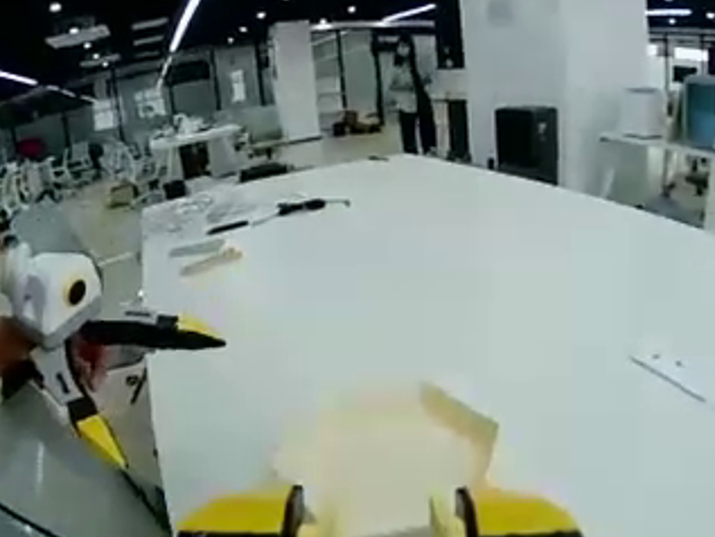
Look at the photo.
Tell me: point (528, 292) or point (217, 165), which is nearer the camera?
Point (528, 292).
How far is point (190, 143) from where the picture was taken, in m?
~5.30 m.
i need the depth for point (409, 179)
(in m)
~1.61 m.
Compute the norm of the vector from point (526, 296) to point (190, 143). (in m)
~5.32 m.
